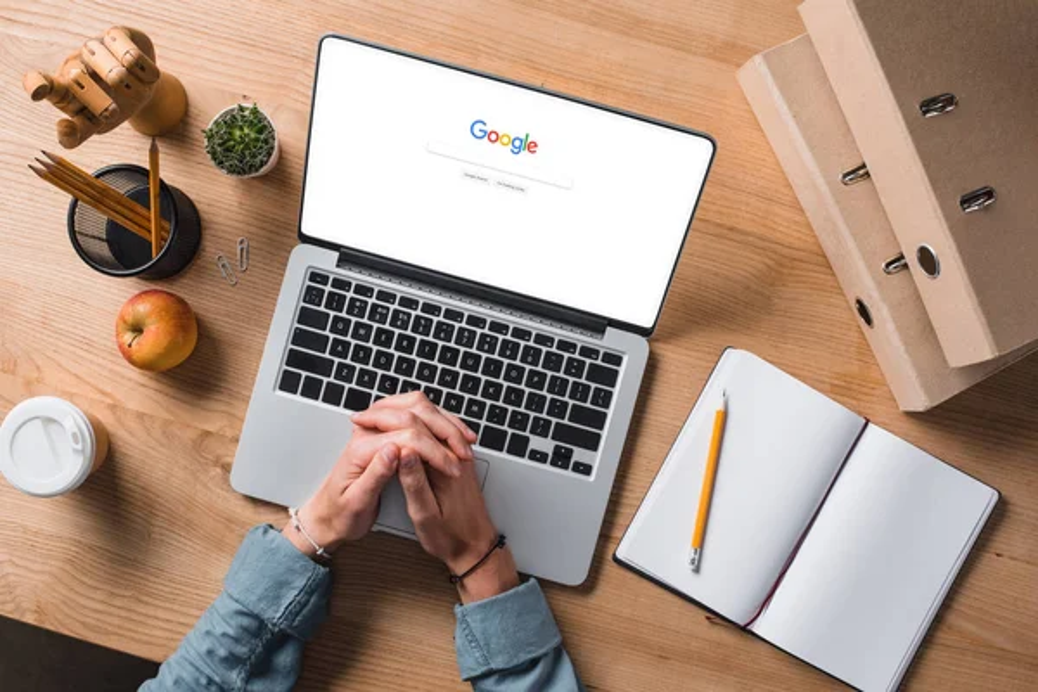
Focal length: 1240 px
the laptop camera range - 105 centimeters
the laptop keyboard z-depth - 106 centimeters
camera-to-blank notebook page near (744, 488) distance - 107 centimeters
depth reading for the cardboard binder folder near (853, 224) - 104 centimeters
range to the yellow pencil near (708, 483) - 107 centimeters
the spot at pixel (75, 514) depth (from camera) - 108 centimeters
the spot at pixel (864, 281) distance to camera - 104 centimeters
